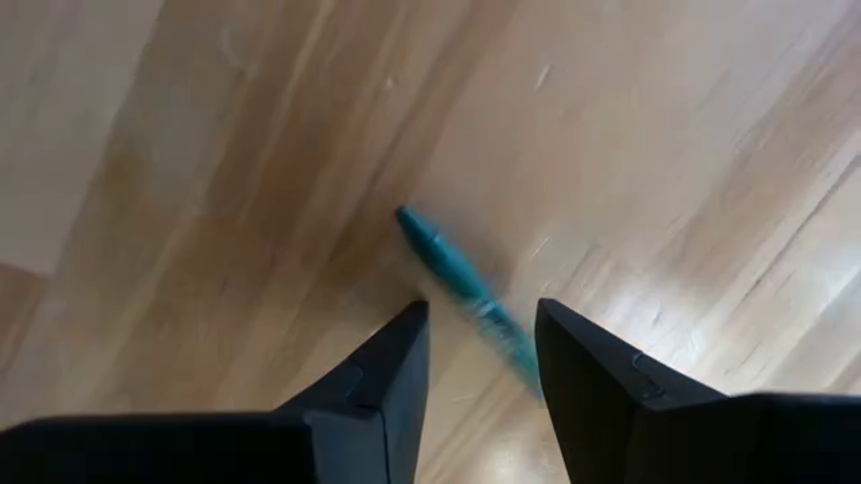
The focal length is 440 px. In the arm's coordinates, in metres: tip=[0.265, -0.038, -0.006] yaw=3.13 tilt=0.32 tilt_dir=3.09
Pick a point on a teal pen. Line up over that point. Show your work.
Teal pen: at (451, 269)
Where the gripper would land: (470, 307)
Error right in the image ≈ -0.006 m
Error up in the image ≈ 0.012 m
Image right, in the arm's axes = (cos(yaw), sin(yaw)) = (cos(3.13), sin(3.13)) = (-1.000, 0.012)
Image up, in the arm's axes = (-sin(yaw), cos(yaw)) = (-0.012, -1.000)
Move = error right × image right + error up × image up = -0.006 × (-1.000, 0.012) + 0.012 × (-0.012, -1.000) = (0.006, -0.012) m
Target = tip + move = (0.265, -0.038) + (0.006, -0.012) = (0.271, -0.050) m
Distance to move = √(0.006² + (-0.012)²) = 0.013 m
Lined up before the move (within 0.02 m)? 0.013 < 0.02, so yes
